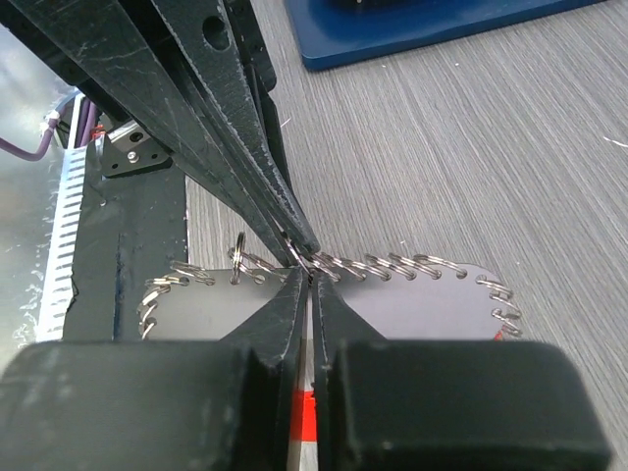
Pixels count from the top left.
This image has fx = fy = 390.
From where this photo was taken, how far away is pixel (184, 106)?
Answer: 11.9 centimeters.
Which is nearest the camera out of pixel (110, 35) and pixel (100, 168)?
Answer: Pixel (110, 35).
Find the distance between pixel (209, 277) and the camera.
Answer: 15.6 centimeters.
